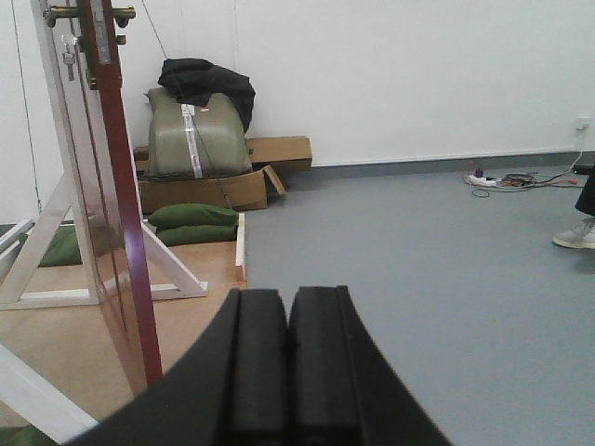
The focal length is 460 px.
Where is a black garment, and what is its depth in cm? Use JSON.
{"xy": [191, 79], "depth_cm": 288.6}
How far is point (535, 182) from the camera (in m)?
3.23
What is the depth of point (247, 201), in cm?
289.8
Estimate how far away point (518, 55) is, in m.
3.33
